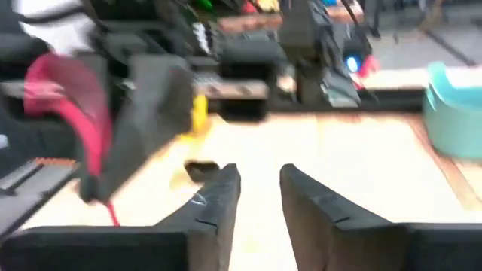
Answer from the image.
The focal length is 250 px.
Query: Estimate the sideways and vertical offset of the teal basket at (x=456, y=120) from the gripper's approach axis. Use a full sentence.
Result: To center the teal basket at (x=456, y=120) on the tool axis, the gripper moves 9.5 inches to the right and 1.2 inches down.
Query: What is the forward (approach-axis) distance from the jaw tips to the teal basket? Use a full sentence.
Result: Moving straight along its axis, the tool tip reaches the level of the teal basket after 6.9 inches.
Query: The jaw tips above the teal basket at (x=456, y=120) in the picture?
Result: No.
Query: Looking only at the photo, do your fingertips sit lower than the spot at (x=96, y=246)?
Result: No.
